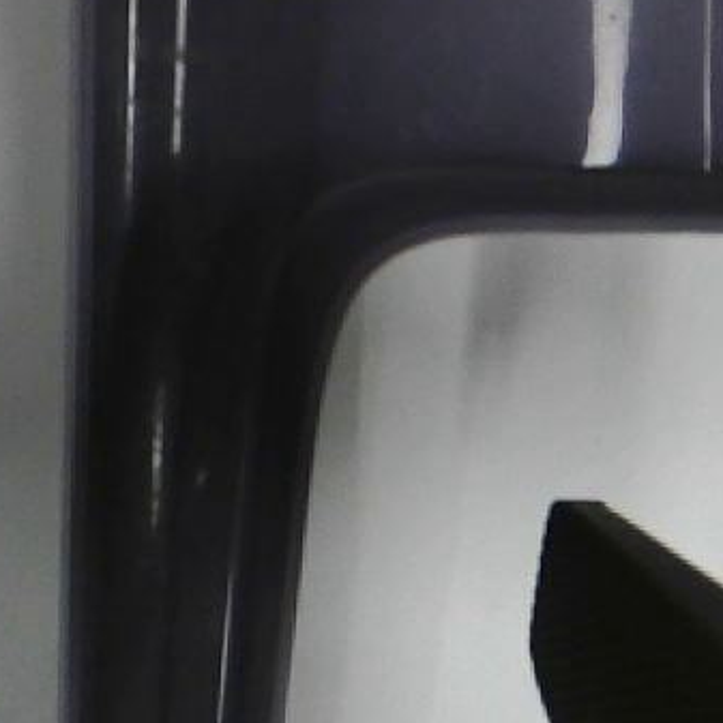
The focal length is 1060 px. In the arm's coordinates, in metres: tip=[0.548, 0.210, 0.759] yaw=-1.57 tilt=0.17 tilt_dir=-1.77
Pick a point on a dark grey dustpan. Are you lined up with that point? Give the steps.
Dark grey dustpan: pixel (370, 46)
Spot straight below the gripper: (167, 441)
Gap right in the picture ≈ 0.027 m
Gap up in the picture ≈ 0.054 m
Picture right, in the arm's axes = (cos(yaw), sin(yaw)) = (cos(-1.57), sin(-1.57)) = (0.001, -1.000)
Picture up, in the arm's axes = (-sin(yaw), cos(yaw)) = (1.000, 0.001)
Move = gap right · picture right + gap up · picture up = 0.027 · (0.001, -1.000) + 0.054 · (1.000, 0.001) = (0.054, -0.027) m
New position = tip + move = (0.548, 0.210) + (0.054, -0.027) = (0.602, 0.183) m
Distance to move = √(0.054² + (-0.027)²) = 0.060 m
Lined up (within 0.02 m)? 0.060 ≥ 0.02, so no
